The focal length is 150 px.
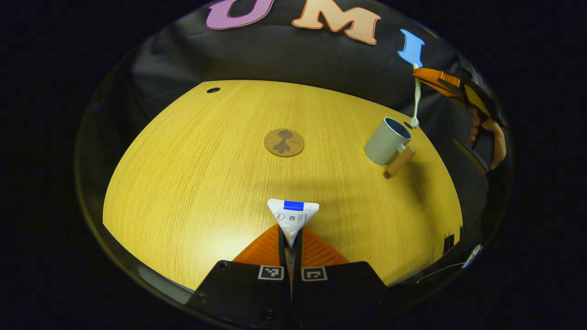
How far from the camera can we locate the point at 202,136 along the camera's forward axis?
252 millimetres

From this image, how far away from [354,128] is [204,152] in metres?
0.342

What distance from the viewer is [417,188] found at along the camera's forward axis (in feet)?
0.812

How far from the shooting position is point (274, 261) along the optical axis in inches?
3.06

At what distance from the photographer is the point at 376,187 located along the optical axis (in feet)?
0.758

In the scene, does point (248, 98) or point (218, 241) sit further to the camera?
point (248, 98)

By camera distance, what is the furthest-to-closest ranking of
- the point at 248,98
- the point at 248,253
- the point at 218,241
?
the point at 248,98
the point at 218,241
the point at 248,253

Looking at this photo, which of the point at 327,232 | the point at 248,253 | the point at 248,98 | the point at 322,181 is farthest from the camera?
the point at 248,98

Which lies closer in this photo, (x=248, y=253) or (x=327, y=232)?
(x=248, y=253)

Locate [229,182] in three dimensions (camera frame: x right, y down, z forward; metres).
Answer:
(-0.095, 0.025, 0.202)

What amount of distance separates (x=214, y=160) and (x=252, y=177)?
0.259 ft

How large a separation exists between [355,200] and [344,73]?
1.845ft

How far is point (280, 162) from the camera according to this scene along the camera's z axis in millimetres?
238

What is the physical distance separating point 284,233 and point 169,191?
0.651ft

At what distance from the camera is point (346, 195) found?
8.41 inches

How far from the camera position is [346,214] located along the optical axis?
0.636 feet

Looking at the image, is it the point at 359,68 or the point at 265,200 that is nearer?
the point at 265,200

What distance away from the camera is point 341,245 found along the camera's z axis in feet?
0.536

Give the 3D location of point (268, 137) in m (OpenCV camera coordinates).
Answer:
(-0.048, -0.064, 0.266)

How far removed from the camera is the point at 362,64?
0.396 m

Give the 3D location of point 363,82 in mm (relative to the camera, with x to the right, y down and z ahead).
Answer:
(291, -402, 464)

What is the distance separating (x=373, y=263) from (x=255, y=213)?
19.2cm

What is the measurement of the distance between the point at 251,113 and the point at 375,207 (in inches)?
13.56
